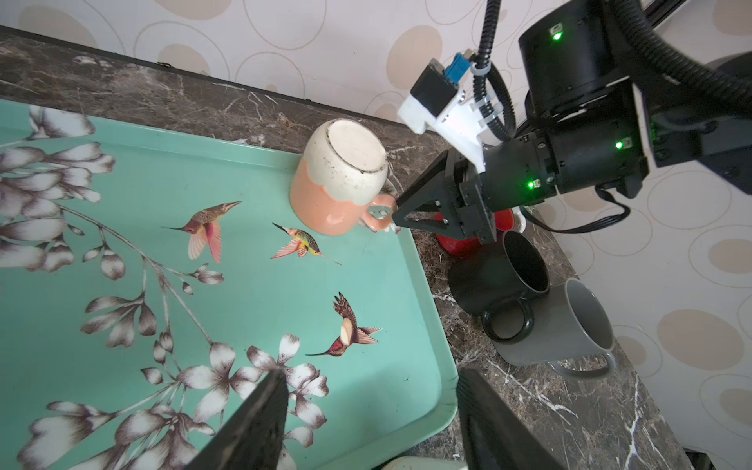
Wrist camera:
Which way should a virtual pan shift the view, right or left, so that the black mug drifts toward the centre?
Right.
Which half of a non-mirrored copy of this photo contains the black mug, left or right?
Right.
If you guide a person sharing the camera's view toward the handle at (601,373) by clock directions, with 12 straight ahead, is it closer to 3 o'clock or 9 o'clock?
3 o'clock.
